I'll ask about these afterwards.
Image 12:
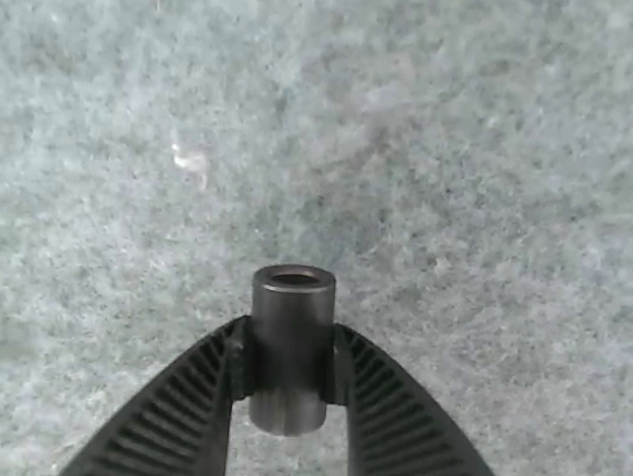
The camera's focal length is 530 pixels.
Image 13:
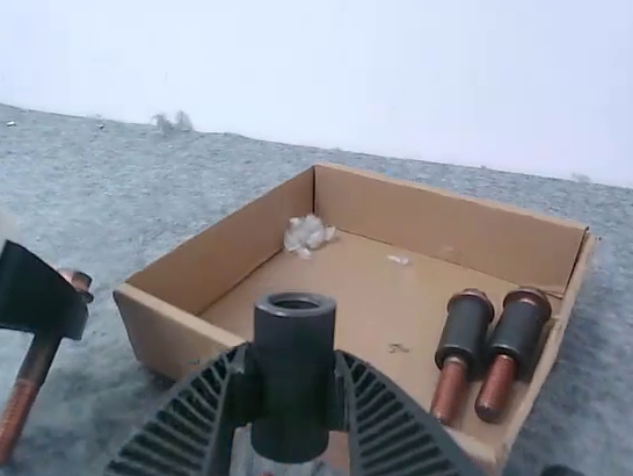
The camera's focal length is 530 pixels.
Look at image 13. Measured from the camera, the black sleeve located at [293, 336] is 115 millimetres away.
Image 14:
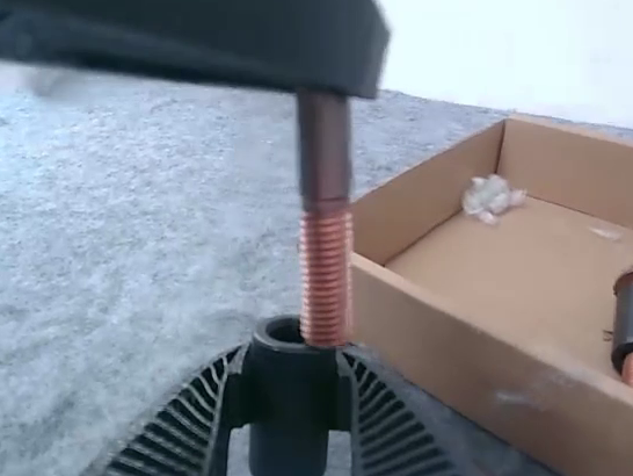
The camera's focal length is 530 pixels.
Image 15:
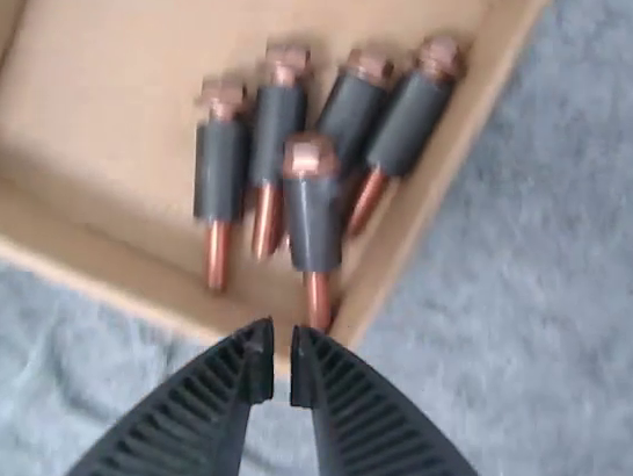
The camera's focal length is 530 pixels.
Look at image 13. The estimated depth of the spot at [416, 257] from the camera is 320 millimetres.
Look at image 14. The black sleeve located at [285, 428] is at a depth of 115 millimetres.
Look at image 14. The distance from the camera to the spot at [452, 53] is 432 millimetres.
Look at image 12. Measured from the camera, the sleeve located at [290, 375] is 116 millimetres away.
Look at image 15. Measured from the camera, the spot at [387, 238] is 190 millimetres away.
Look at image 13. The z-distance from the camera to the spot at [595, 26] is 360 millimetres.
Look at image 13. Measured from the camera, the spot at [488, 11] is 383 millimetres away.
